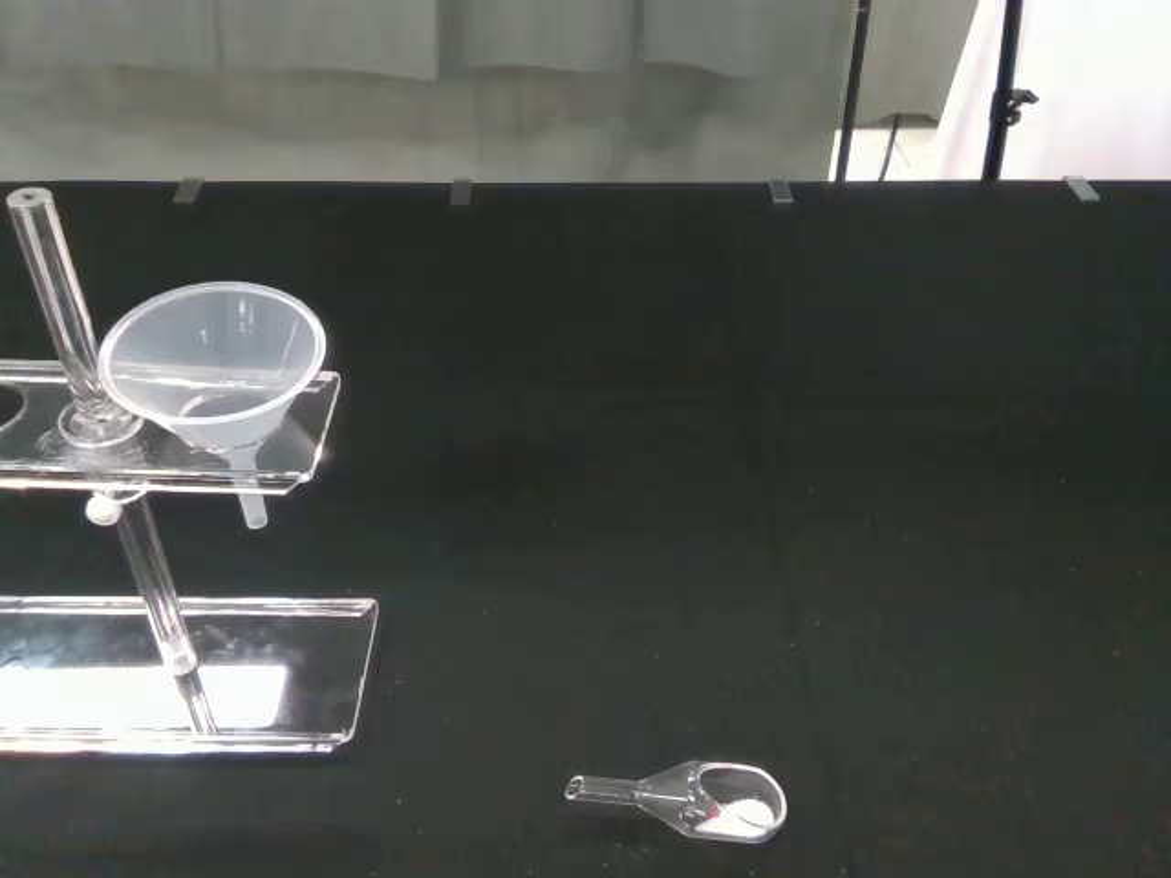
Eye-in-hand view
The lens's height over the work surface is 19.3 inches.
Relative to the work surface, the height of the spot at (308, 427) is 7.0 inches.
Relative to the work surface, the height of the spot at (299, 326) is 8.6 inches.
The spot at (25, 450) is 7.0 inches above the work surface.
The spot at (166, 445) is 6.9 inches above the work surface.
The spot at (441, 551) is 0.0 inches above the work surface.
